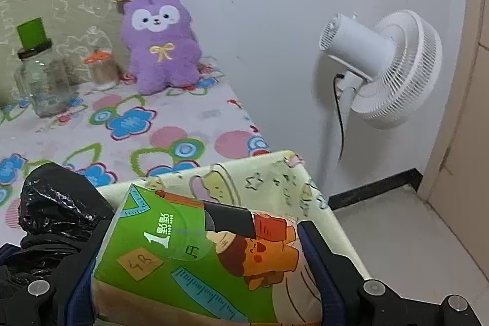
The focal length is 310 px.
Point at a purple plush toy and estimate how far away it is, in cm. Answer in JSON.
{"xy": [157, 35], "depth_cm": 53.0}
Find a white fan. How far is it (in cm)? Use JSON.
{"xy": [390, 62], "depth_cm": 55.3}
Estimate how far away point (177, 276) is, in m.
0.08
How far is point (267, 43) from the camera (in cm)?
70.8
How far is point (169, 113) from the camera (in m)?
0.49
